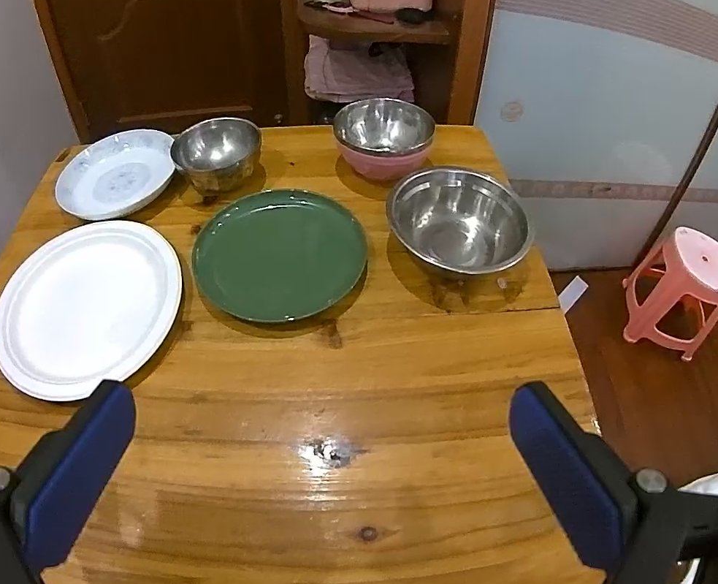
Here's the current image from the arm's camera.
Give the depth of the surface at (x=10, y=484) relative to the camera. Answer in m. around 0.062m
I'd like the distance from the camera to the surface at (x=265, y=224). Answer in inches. around 18.7in
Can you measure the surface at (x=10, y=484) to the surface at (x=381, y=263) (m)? around 0.416m
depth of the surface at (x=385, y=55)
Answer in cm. around 113.6cm
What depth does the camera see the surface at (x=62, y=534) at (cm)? around 6.8cm
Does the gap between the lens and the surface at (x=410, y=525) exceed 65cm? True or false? false
